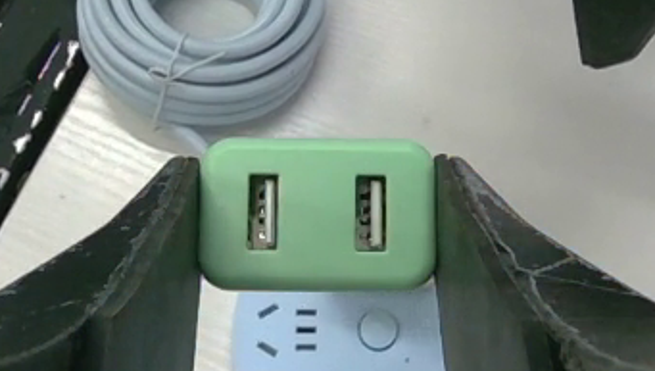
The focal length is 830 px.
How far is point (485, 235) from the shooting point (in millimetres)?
106

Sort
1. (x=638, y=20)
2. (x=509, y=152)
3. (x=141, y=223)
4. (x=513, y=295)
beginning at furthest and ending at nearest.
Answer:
(x=509, y=152)
(x=638, y=20)
(x=141, y=223)
(x=513, y=295)

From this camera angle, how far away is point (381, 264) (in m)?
0.14

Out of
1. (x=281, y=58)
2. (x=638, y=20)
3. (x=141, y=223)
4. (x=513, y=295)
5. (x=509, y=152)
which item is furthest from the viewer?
(x=509, y=152)

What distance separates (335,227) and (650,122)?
28.9 centimetres

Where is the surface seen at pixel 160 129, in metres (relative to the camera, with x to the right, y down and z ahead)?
(-0.072, -0.025, 0.359)

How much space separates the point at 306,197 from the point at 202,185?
0.02 m

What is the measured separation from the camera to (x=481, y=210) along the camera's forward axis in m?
0.12

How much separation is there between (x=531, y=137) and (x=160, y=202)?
0.28m

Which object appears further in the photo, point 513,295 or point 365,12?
point 365,12

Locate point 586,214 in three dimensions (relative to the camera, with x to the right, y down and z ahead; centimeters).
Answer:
(11.4, 1.2, 36.8)

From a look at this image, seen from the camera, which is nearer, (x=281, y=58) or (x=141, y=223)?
(x=141, y=223)

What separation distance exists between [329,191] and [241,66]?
8.24 inches

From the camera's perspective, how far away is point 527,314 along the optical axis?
82 millimetres

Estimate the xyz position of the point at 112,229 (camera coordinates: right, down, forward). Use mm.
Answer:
(-28, 5, 108)

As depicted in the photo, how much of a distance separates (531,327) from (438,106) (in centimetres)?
30.7

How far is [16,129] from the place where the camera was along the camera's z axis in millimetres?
361

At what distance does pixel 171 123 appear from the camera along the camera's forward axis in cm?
35.3

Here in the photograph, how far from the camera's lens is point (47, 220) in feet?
1.15

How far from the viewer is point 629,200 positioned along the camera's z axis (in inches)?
14.62

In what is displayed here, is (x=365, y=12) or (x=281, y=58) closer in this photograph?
(x=281, y=58)

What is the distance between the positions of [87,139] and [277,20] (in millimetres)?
99

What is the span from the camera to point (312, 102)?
0.38 meters
